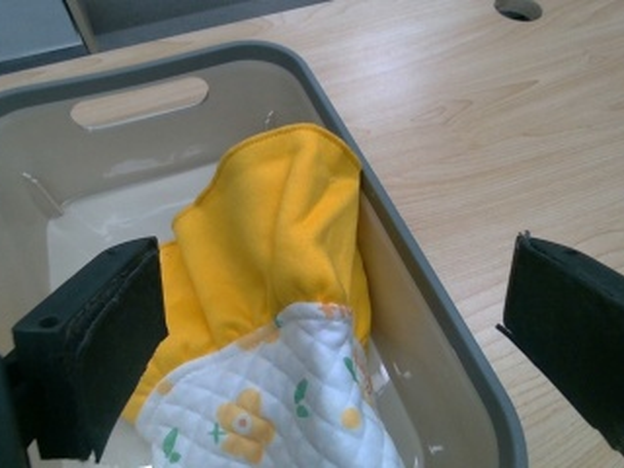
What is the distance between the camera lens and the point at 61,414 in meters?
0.062

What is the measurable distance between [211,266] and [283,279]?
2.21 inches

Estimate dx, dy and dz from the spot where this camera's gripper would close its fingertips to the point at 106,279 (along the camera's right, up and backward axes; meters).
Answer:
(-0.041, -0.001, 0.040)

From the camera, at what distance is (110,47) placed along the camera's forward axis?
1300mm

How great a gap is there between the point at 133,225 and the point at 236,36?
0.750ft

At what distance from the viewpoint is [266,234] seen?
0.174 metres

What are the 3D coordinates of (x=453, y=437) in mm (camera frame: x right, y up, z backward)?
(59, -86, -180)

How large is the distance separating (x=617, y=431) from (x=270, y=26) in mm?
429

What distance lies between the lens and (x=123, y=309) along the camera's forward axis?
0.076 metres

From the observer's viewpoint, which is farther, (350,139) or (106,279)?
(350,139)

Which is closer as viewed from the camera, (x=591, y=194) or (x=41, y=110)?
(x=41, y=110)

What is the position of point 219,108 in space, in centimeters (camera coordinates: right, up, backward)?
(-6.2, 8.3, -27.8)

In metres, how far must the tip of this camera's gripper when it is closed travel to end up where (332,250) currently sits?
0.061

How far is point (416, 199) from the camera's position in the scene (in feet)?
1.011

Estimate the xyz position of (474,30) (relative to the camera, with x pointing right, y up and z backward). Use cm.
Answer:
(16.0, 20.2, -42.5)

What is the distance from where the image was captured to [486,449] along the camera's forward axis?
0.508 ft

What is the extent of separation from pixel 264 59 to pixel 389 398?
0.211m

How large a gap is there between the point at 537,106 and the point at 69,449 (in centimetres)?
40.7

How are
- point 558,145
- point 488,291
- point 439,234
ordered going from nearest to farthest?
point 488,291 < point 439,234 < point 558,145

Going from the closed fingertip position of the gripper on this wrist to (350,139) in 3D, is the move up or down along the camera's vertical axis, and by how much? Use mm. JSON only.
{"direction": "up", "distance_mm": 55}

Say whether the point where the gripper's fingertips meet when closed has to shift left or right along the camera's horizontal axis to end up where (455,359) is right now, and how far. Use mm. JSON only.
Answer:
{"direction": "right", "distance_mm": 52}

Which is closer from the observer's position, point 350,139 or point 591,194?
point 350,139

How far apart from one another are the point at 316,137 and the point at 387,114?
0.195 meters

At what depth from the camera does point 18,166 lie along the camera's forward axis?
0.244m

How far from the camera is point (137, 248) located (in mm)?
86

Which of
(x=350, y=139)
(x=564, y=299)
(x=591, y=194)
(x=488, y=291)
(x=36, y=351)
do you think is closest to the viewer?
(x=36, y=351)

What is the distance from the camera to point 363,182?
20.4 centimetres
